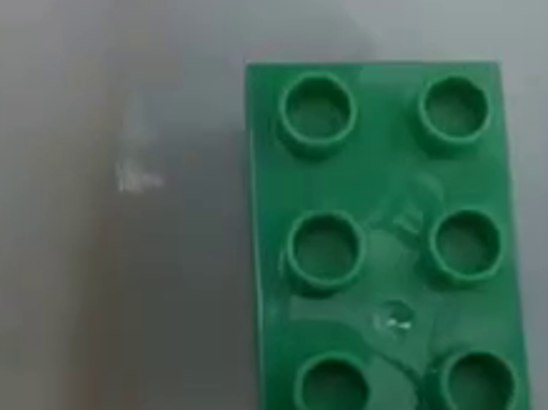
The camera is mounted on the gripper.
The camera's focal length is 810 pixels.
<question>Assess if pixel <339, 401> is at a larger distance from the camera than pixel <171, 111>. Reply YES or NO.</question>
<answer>NO</answer>
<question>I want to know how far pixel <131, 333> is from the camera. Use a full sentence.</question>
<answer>The distance between the lens and pixel <131, 333> is 12.2 cm.</answer>
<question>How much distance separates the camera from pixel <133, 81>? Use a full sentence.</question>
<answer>In camera coordinates, pixel <133, 81> has a depth of 11.5 cm.</answer>
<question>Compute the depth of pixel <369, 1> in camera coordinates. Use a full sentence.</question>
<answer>Pixel <369, 1> lies at roughly 11.6 cm from the camera.</answer>
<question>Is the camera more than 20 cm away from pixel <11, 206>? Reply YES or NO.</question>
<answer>NO</answer>
